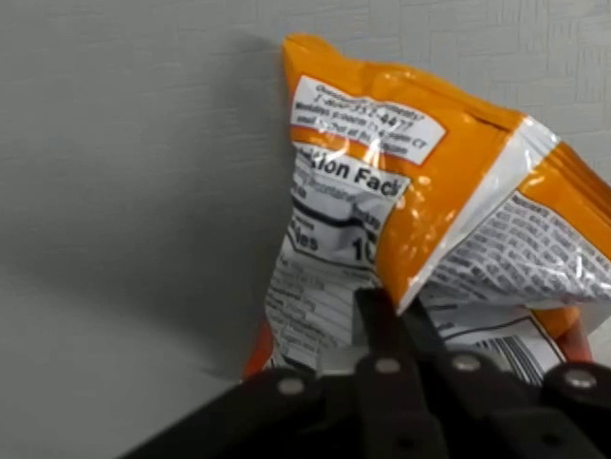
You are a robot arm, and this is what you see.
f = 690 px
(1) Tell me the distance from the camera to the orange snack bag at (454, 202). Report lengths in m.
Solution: 0.159 m
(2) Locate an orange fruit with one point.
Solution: I'd need a view that shows the orange fruit, and this one doesn't.
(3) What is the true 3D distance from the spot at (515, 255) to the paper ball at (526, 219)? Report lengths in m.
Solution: I don't see any paper ball in this image.
